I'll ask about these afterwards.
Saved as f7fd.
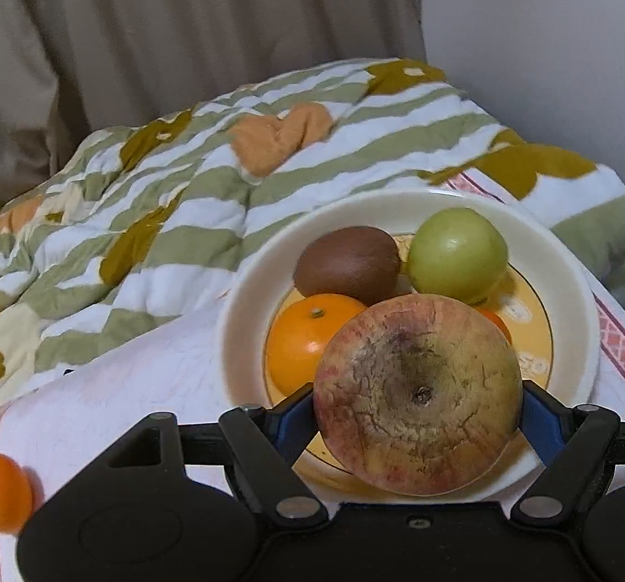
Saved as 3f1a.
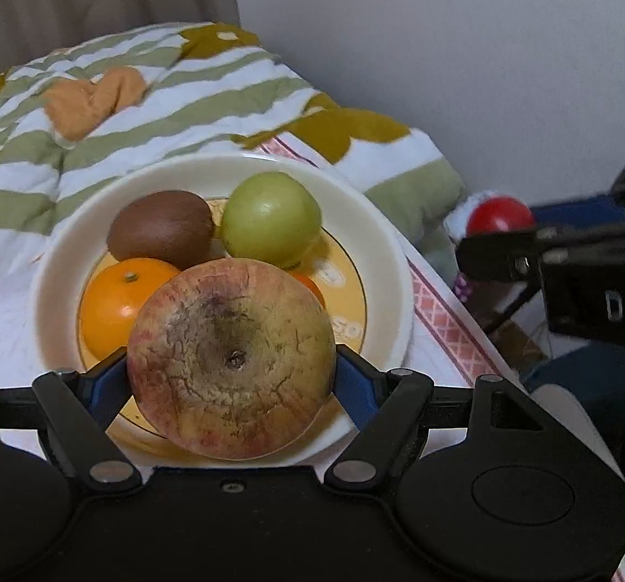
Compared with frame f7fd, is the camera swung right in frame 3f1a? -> yes
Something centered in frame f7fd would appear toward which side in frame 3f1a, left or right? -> left
